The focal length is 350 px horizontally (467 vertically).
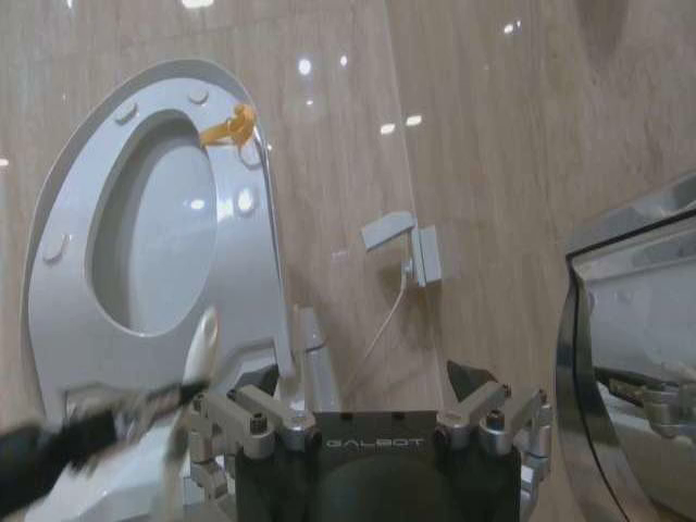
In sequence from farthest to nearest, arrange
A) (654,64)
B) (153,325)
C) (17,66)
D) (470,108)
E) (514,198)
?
(17,66), (153,325), (470,108), (514,198), (654,64)

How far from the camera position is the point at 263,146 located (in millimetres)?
558

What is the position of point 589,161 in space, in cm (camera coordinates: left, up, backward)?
(-18.6, 6.0, -27.4)

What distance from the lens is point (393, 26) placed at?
0.901 meters

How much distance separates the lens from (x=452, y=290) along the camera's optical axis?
66.0cm

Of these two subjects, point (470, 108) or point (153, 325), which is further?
point (153, 325)

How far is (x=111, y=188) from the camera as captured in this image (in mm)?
592

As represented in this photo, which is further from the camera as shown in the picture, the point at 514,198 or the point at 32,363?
the point at 32,363

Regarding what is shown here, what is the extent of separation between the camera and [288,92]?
0.928 meters

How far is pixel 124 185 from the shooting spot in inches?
23.94

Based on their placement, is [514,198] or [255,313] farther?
[255,313]

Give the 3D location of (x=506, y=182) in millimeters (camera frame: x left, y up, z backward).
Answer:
(-179, 72, -409)

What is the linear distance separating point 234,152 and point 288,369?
27.1 centimetres

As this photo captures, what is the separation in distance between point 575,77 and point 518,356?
0.788ft

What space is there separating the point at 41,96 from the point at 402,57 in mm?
924

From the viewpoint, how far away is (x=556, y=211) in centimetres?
32.4

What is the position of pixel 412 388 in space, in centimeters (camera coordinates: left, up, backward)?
(-14.5, -22.3, -84.7)

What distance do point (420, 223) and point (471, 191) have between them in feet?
1.100

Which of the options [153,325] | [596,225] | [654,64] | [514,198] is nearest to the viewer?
[596,225]

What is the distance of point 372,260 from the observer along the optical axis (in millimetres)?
896

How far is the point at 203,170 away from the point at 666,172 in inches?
24.14

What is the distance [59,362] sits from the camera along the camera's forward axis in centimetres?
49.3

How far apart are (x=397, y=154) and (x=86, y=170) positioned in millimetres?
659
